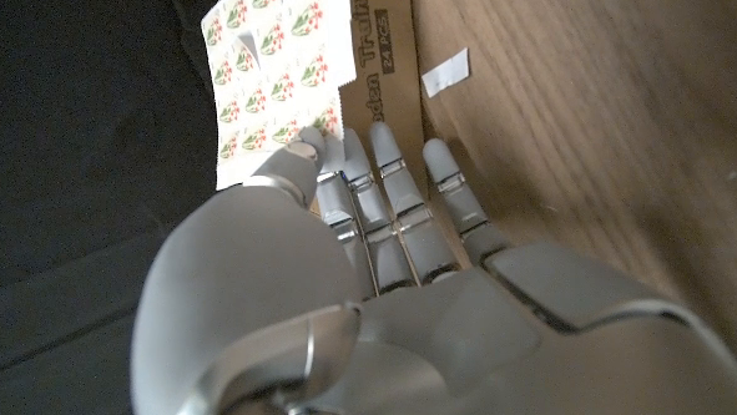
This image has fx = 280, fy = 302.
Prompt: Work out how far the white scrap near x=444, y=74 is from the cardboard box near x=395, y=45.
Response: 1.3 inches

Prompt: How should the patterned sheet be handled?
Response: Grip it gently by an edge so that it doesn't crease or tear.

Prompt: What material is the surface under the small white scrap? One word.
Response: Wood

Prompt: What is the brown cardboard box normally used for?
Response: It is used to package and store a product.

